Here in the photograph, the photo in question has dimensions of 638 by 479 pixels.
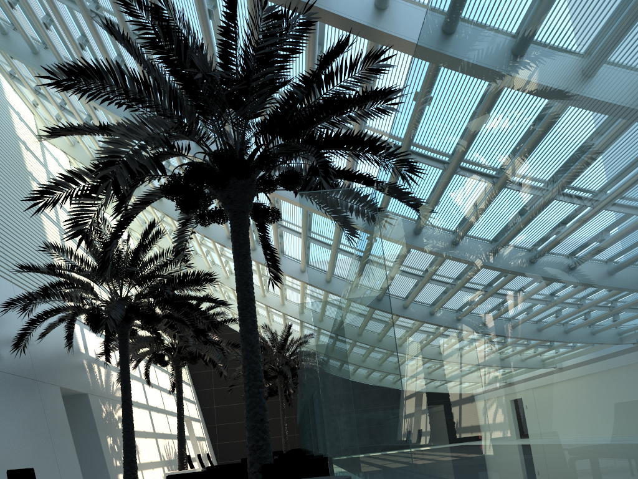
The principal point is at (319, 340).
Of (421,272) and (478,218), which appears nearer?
(478,218)

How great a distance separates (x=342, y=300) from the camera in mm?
3447

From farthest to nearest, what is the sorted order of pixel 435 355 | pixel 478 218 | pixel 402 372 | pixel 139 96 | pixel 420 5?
1. pixel 420 5
2. pixel 139 96
3. pixel 402 372
4. pixel 435 355
5. pixel 478 218

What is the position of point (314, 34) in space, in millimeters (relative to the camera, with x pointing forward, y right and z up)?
(8088, -60, 4552)

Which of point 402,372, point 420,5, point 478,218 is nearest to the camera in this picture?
point 478,218

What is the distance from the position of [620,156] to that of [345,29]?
7.32 m

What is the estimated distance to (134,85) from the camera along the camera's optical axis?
19.7 feet

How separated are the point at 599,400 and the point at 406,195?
1.79 m

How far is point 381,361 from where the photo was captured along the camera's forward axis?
3383mm

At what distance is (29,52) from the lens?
44.6ft

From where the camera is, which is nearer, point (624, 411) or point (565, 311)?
point (624, 411)

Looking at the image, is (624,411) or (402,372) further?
(402,372)

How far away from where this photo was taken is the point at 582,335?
49.6 inches

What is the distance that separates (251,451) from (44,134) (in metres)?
18.3

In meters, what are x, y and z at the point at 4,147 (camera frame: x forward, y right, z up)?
(15.87, -9.19, 5.64)

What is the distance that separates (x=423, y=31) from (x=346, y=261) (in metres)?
1.50

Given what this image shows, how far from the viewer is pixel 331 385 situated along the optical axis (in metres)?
3.34

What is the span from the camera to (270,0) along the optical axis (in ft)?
24.1

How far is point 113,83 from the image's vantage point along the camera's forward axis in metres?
6.63

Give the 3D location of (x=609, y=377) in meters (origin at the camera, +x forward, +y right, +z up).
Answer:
(1.17, 0.62, -0.08)

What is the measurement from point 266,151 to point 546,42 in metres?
5.72

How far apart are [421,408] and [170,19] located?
5485 mm

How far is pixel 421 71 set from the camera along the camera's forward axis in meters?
2.30
